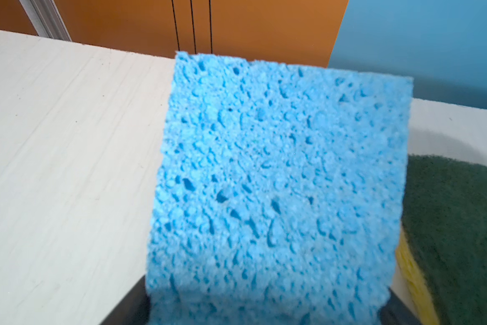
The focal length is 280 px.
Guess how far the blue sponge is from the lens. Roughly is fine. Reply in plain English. From the lens, the blue sponge is about 7 centimetres away.
